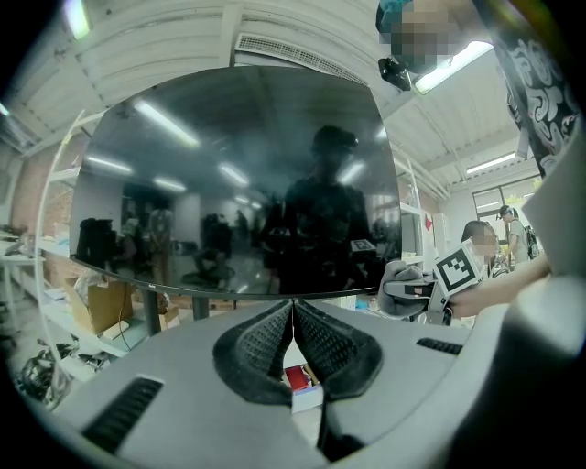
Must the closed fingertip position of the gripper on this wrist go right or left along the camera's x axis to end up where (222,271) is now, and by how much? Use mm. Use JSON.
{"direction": "left", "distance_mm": 151}

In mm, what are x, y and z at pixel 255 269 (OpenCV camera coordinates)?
(-75, 76, 268)

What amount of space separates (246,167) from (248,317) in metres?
0.289

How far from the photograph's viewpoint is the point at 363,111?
328 millimetres

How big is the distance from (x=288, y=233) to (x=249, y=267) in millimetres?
106

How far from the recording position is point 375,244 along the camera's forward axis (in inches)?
12.10

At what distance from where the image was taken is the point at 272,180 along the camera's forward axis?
0.926 feet

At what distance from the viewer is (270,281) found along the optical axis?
0.271 m

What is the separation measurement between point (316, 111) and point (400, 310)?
0.537 metres

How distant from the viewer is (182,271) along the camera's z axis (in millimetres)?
247

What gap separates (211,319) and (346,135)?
1.453 feet

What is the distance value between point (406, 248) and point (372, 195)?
4.310 ft

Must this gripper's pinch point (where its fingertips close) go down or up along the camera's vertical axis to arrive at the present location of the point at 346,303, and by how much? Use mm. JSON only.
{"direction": "down", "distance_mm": 304}

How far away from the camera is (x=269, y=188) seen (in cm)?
28.1

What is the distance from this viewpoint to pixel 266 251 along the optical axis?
273 mm

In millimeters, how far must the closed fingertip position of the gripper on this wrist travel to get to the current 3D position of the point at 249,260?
184

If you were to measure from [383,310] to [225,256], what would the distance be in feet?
1.193

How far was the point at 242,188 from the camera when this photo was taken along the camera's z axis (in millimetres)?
273

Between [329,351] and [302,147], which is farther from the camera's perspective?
[302,147]

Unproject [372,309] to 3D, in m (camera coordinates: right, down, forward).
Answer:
(0.647, 0.625, 0.948)

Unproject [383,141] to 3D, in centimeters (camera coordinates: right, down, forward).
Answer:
(27.7, -27.7, 33.4)

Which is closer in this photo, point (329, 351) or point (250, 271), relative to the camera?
point (329, 351)

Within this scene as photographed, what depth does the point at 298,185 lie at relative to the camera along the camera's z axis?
0.947 feet

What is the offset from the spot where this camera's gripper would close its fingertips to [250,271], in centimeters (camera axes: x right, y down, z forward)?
(-9.2, 2.6, 15.7)

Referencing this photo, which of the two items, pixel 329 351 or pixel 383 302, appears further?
pixel 383 302
